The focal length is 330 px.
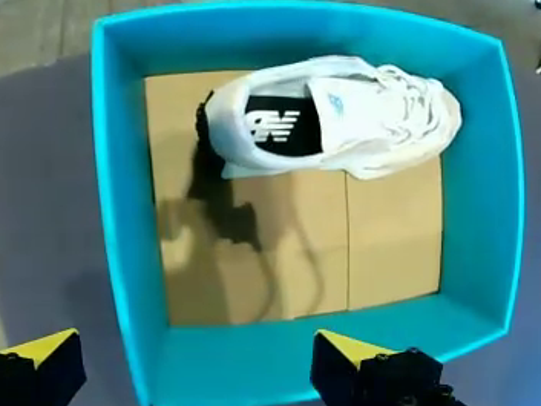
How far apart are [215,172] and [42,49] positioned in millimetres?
1177

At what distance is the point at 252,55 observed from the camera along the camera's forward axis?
292 millimetres

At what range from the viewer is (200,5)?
0.621 feet

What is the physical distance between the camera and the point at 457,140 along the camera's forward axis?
34.4 centimetres

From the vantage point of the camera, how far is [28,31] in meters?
0.921

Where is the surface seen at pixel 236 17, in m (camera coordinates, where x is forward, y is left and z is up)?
(0.209, 0.018, 0.135)

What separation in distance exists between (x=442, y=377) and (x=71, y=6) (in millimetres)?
1609

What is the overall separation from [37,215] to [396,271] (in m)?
0.438

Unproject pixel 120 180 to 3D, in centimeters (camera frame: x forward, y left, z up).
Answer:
(21.2, 10.6, 1.7)

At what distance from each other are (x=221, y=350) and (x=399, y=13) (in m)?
0.343

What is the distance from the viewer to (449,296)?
0.372 m

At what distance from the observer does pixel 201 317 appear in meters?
0.341

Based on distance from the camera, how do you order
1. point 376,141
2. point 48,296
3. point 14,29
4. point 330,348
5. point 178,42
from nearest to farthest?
point 330,348 < point 178,42 < point 376,141 < point 48,296 < point 14,29

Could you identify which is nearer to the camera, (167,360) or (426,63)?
(167,360)

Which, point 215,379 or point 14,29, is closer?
point 215,379

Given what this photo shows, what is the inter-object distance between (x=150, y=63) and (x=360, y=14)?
197 mm

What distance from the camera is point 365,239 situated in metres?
0.368

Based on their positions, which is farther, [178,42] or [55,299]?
[55,299]

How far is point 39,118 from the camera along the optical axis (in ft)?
0.968

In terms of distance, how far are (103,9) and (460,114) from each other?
125.6 centimetres

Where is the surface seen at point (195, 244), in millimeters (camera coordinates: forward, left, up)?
(334, 79, -44)

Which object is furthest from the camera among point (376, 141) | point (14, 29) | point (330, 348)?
point (14, 29)

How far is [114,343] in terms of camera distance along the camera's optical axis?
0.328 m
